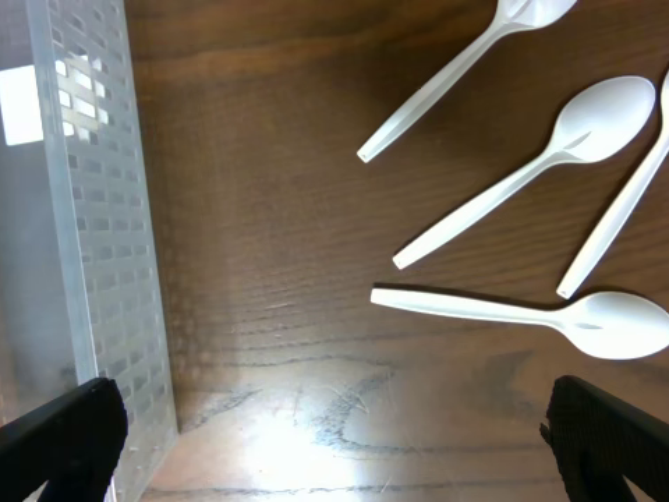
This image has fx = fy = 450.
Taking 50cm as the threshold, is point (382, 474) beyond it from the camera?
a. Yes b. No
b. No
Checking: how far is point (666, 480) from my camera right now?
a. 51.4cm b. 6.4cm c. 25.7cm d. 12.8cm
b. 6.4cm
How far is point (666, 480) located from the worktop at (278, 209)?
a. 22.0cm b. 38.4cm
a. 22.0cm
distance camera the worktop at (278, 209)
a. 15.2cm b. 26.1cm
b. 26.1cm
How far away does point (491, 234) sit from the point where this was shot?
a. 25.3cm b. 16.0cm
a. 25.3cm
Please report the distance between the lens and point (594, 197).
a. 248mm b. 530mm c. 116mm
a. 248mm
